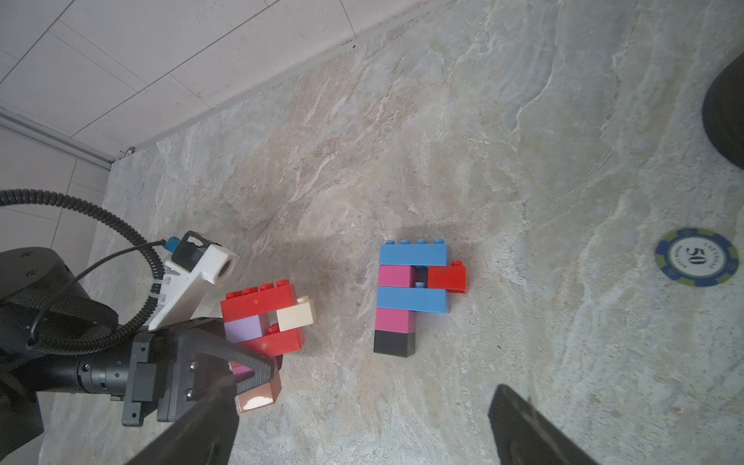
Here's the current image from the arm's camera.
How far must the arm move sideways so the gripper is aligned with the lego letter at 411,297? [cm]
4.4 centimetres right
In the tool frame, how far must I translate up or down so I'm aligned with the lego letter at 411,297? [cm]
5.8 centimetres down
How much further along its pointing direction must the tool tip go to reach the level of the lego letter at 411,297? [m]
0.131 metres
